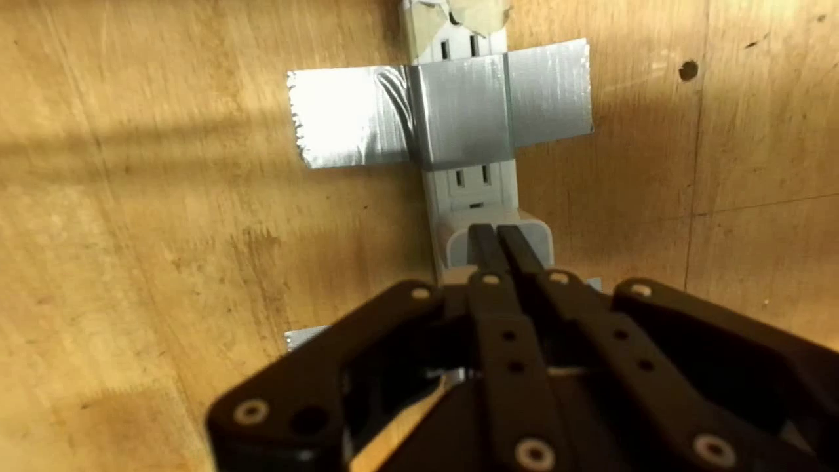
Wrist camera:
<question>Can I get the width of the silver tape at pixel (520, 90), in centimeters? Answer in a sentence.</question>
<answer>The breadth of the silver tape at pixel (520, 90) is about 4.8 centimeters.</answer>
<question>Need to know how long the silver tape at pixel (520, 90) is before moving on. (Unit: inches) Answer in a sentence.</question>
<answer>End to end, the silver tape at pixel (520, 90) spans about 6.0 inches.</answer>
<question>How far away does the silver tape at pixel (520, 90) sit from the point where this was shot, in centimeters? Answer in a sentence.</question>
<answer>The silver tape at pixel (520, 90) lies at roughly 24.8 centimeters from the camera.</answer>
